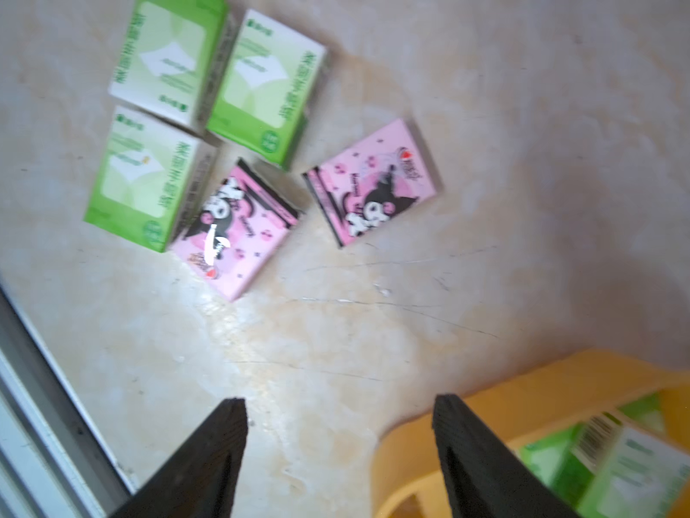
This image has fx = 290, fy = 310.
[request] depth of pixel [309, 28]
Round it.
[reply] around 20 cm
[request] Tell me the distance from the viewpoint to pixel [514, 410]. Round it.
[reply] around 20 cm
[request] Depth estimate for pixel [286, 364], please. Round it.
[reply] around 23 cm
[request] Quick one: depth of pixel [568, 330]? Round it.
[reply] around 24 cm
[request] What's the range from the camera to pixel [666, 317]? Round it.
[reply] around 25 cm
